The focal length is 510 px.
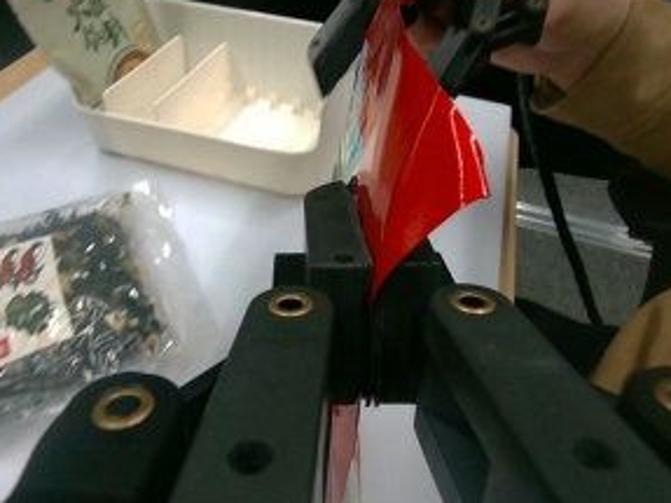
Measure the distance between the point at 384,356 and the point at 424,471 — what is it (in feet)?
0.72

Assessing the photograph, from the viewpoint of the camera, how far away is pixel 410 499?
26.9cm

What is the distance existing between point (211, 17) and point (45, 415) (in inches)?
14.60

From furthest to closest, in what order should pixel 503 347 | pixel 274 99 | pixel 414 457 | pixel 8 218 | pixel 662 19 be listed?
pixel 274 99, pixel 8 218, pixel 662 19, pixel 414 457, pixel 503 347

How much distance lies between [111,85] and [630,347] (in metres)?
0.46

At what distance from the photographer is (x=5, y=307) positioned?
29.7 centimetres

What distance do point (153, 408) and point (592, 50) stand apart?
1.130ft

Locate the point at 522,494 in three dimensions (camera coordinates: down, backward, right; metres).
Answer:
(0.025, -0.053, 0.019)

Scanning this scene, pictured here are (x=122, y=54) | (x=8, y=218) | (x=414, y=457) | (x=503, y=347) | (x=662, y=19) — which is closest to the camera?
(x=503, y=347)

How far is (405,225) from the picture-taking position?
0.08 m

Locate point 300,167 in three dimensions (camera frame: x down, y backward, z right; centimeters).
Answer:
(-6.6, -39.6, -2.8)

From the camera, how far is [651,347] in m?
0.35

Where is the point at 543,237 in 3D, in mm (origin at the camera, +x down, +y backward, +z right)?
(-41, -1473, 595)

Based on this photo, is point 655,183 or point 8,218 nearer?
point 8,218

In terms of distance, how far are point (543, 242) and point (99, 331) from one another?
1.38 meters

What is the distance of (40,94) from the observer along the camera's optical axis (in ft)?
1.69

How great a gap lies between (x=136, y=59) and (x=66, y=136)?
0.10 meters

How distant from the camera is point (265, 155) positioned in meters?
0.39

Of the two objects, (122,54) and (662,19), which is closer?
(662,19)

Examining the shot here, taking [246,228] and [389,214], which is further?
[246,228]

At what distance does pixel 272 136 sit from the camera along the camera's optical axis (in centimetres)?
48.3

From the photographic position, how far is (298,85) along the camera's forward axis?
0.49m

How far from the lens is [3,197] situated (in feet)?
1.33
